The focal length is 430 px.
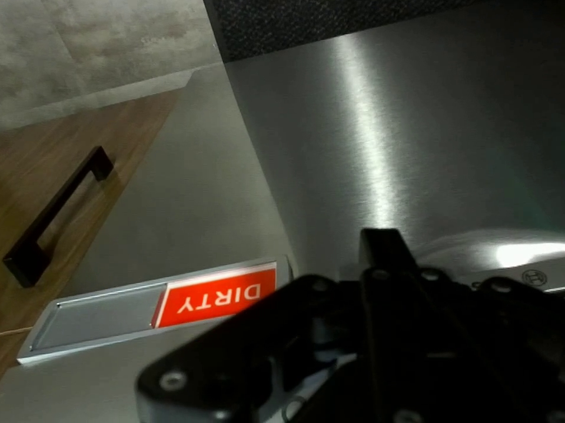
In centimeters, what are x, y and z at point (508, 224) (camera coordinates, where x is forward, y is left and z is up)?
(27.7, -14.8, -0.9)

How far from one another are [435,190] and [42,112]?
34.79 inches

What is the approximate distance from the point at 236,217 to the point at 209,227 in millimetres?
24

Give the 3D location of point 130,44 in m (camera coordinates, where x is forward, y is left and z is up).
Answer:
(0.855, 0.294, 0.326)

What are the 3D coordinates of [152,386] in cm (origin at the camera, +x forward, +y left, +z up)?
(8.3, 2.5, -3.3)

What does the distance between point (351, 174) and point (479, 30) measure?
40.6cm

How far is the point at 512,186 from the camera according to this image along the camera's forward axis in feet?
1.009

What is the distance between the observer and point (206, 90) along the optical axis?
685mm

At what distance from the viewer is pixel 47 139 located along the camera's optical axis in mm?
742

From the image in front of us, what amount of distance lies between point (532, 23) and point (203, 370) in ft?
2.262

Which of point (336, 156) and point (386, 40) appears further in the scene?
point (386, 40)

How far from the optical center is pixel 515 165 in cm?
32.8

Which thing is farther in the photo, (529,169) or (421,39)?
(421,39)

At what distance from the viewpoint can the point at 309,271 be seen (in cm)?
28.7

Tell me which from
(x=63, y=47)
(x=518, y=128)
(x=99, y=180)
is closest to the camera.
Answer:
(x=518, y=128)

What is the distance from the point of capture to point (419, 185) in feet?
1.106

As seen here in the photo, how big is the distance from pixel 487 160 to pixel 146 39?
2.385 feet

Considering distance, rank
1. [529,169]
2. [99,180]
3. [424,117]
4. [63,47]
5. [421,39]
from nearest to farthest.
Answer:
[529,169]
[424,117]
[99,180]
[421,39]
[63,47]

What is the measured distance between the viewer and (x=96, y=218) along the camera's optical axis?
46.6 cm

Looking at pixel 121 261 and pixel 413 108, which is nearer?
pixel 121 261

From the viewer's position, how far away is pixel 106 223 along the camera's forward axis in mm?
406

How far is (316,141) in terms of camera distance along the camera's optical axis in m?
0.446

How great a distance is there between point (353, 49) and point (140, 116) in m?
0.365
